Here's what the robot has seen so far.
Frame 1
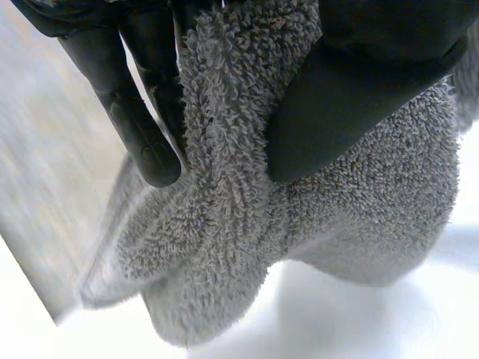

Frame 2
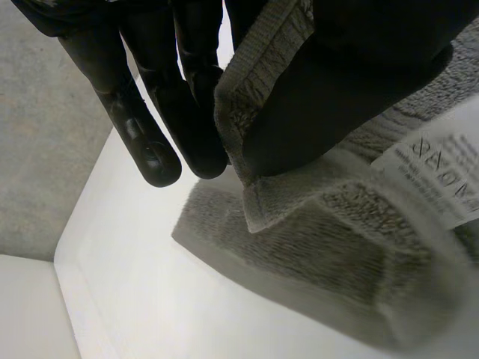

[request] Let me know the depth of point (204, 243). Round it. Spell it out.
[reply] Twenty-nine centimetres
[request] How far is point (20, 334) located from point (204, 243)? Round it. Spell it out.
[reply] Thirty-three centimetres
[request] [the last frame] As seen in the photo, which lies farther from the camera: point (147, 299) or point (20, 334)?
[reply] Point (20, 334)
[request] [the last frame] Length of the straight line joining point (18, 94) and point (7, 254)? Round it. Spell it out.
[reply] Thirty-three centimetres
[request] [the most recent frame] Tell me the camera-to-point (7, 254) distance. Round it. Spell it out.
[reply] Sixty-one centimetres
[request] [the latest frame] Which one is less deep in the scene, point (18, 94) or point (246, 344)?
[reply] Point (246, 344)
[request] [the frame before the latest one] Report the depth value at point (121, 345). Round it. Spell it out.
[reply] Forty-three centimetres
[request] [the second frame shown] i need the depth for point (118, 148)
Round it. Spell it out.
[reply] Sixty centimetres
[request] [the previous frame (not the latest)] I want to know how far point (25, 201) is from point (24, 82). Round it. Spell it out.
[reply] Twenty-five centimetres
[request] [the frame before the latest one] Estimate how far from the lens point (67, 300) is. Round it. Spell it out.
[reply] Sixty-six centimetres
